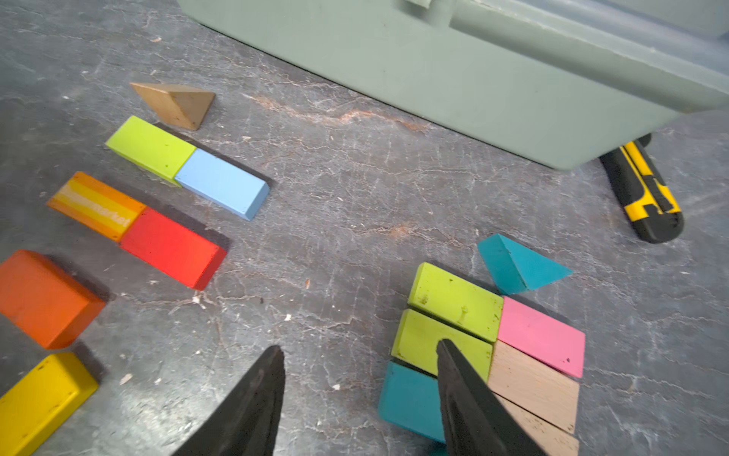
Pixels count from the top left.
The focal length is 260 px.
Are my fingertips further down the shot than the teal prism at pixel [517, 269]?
Yes.

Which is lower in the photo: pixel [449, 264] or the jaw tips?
The jaw tips are lower in the photo.

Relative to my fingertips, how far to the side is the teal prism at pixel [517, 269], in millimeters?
Roughly 107 mm right.

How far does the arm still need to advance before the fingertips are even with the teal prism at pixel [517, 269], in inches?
3.2 in or so.

